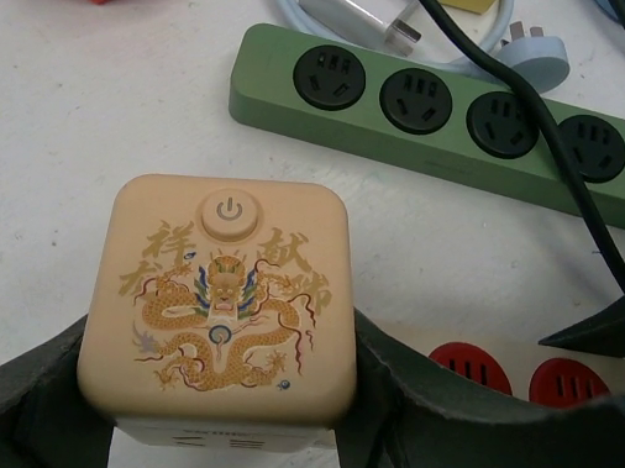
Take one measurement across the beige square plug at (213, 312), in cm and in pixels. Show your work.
True size ≈ 5.5 cm
Endpoints: (91, 306), (352, 320)
Size in pixels = √((352 - 91)² + (320 - 306)²) = 261 px
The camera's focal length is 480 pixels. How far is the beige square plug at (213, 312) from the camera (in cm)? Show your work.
Depth = focal length × true size / size in pixels = 480 × 5.5 / 261 = 10.1 cm
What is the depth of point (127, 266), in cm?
10.3
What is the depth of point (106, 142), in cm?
25.5
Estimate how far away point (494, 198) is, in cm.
25.8
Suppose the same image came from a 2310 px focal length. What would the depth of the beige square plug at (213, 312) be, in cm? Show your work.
Depth = focal length × true size / size in pixels = 2310 × 5.5 / 261 = 48.7 cm
